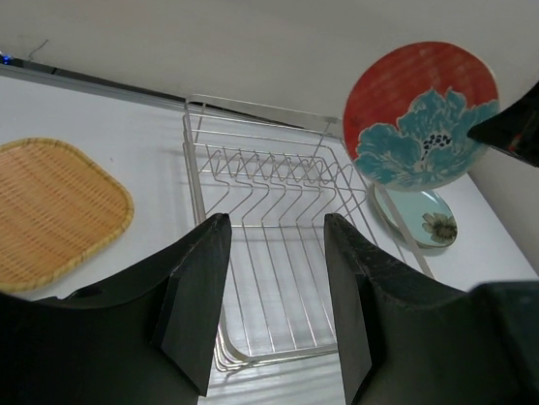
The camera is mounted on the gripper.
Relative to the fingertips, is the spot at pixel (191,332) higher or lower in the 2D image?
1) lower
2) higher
1
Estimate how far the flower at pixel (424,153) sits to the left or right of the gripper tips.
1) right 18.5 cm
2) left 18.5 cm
1
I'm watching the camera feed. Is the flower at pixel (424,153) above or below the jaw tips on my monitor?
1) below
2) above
2
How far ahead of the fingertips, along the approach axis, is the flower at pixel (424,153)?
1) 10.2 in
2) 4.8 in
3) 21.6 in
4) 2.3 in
1
